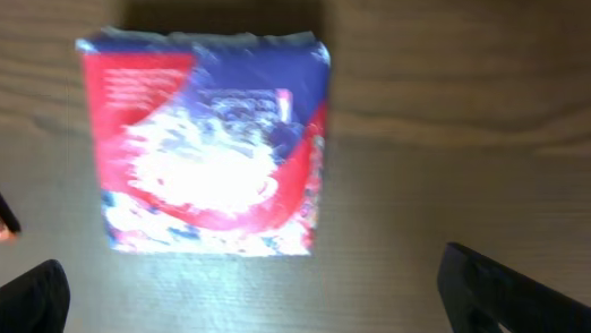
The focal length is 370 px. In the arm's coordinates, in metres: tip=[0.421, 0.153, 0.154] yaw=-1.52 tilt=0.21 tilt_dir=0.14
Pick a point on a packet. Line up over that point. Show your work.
Packet: pixel (208, 101)
Where the gripper would land: (247, 172)
Error right in the picture: about -0.020 m
Error up in the picture: about 0.038 m
Picture right, in the arm's axes = (cos(yaw), sin(yaw)) = (cos(-1.52), sin(-1.52)) = (0.051, -0.999)
Picture up, in the arm's axes = (-sin(yaw), cos(yaw)) = (0.999, 0.051)
Move = error right * picture right + error up * picture up = -0.020 * (0.051, -0.999) + 0.038 * (0.999, 0.051) = (0.037, 0.022) m
Target = tip + move = (0.421, 0.153) + (0.037, 0.022) = (0.458, 0.175) m
Length of the move = sqrt(0.037^2 + 0.022^2) = 0.043 m
Lined up to begin with (within 0.02 m)? 0.043 >= 0.02, so no
